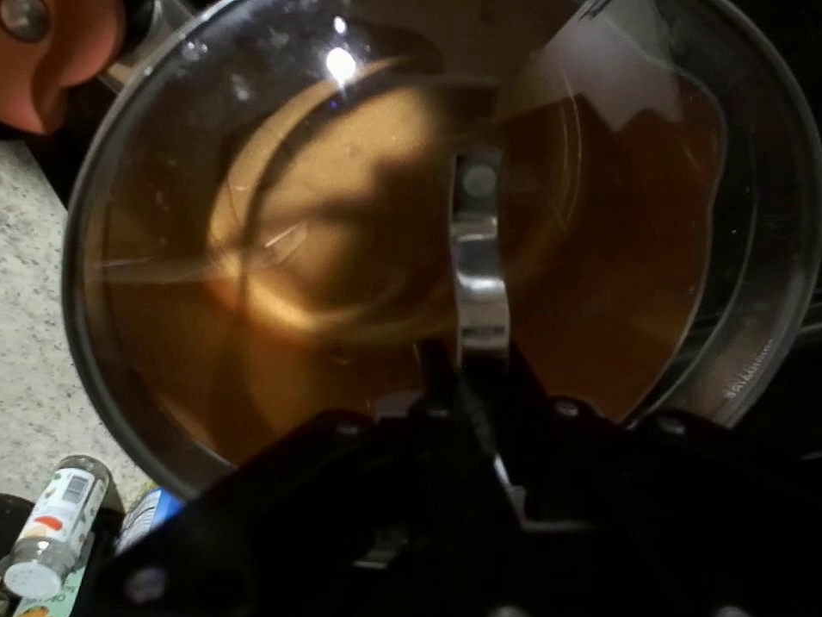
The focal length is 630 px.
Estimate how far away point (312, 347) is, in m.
0.24
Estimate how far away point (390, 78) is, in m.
0.20
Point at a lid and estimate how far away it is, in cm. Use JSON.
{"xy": [31, 580], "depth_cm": 44.3}
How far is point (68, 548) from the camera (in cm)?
45.6
